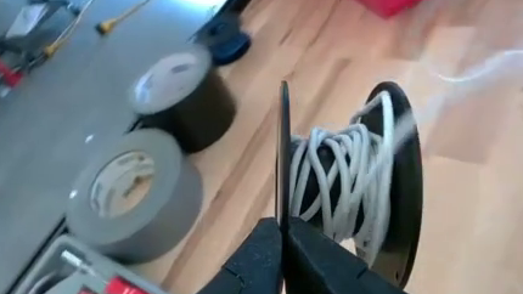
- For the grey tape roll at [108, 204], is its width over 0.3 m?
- No
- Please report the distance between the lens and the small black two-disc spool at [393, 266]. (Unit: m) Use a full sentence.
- The estimated depth of the small black two-disc spool at [393, 266] from the camera is 0.124 m.
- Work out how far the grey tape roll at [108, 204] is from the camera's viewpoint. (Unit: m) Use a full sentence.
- Along the camera's viewing axis, the grey tape roll at [108, 204] is 0.429 m out.
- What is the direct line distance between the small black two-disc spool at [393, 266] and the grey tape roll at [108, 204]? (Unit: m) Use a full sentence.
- A string stretched from the small black two-disc spool at [393, 266] to the grey tape roll at [108, 204] would measure 0.359 m.
